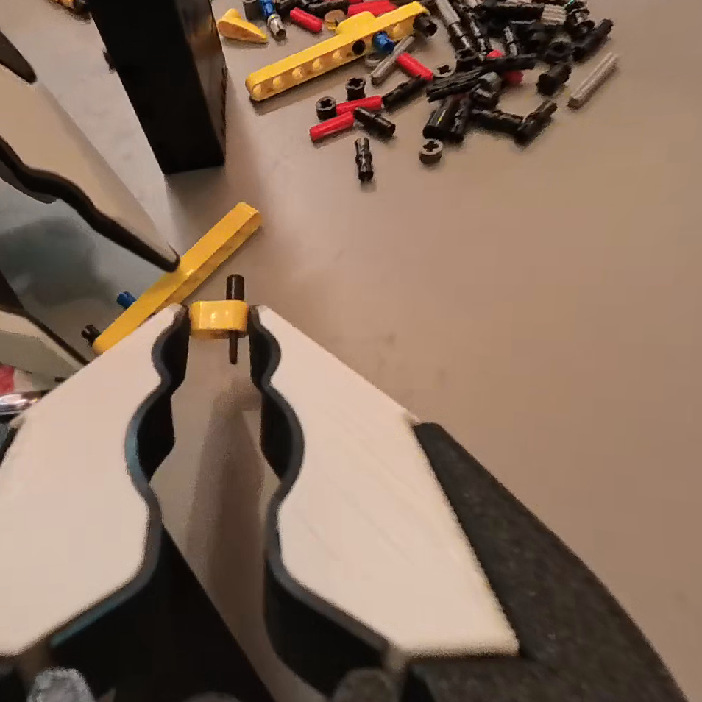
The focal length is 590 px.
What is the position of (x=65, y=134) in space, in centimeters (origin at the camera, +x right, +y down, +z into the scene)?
(-8.3, -6.2, 15.7)

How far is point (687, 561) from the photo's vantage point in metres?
0.148

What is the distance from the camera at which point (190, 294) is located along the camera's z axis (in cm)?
18.9

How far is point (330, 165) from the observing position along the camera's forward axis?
0.213m

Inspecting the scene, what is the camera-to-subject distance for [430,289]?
0.186 meters

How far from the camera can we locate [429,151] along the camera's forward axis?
0.206 metres

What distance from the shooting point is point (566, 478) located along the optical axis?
15.8 cm

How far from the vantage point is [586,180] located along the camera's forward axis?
0.202 m

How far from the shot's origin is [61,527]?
7.0cm

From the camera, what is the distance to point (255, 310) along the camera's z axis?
14.0 centimetres
